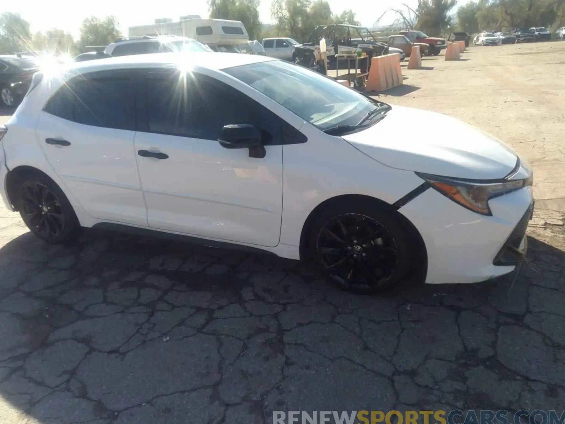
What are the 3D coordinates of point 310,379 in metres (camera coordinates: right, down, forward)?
(0.16, 0.96, 2.47)

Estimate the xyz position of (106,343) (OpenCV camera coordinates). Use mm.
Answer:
(-1172, 877, 2868)

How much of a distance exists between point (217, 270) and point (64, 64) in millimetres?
2463

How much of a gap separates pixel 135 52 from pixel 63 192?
1128 centimetres

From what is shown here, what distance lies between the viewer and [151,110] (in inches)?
135

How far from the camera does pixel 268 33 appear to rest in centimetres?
6313

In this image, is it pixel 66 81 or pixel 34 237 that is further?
pixel 34 237

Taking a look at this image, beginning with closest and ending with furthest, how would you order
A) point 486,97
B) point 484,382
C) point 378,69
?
point 484,382, point 486,97, point 378,69

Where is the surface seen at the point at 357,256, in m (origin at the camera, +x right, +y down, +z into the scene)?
(0.53, 0.31, 3.05)

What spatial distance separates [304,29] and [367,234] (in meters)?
63.1

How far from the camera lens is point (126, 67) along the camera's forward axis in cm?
359

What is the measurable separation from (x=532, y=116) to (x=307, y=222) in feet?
24.0

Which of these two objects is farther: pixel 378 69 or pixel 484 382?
pixel 378 69

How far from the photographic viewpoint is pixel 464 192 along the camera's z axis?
8.83ft

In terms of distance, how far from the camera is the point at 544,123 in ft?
25.7

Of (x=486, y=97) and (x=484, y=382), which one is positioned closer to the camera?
(x=484, y=382)

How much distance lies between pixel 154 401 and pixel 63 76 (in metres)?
2.98

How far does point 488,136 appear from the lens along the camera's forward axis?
344 centimetres

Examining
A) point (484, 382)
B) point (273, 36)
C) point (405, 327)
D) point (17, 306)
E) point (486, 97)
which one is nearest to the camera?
point (484, 382)

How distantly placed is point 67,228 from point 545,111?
8980mm

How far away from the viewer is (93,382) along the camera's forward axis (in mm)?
2548

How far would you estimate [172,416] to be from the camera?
2278mm

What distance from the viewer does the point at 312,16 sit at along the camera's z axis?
60.8m
